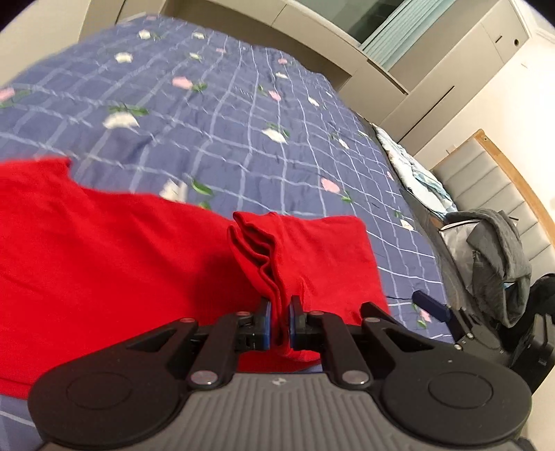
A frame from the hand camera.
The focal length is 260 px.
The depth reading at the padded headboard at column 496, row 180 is 1167 mm.
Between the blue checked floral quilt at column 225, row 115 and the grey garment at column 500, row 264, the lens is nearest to the blue checked floral quilt.
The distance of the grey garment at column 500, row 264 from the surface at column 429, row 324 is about 511 mm.
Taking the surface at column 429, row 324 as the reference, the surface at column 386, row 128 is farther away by 1473 mm.
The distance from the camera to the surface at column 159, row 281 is 188 mm.
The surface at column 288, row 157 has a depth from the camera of 442 mm.
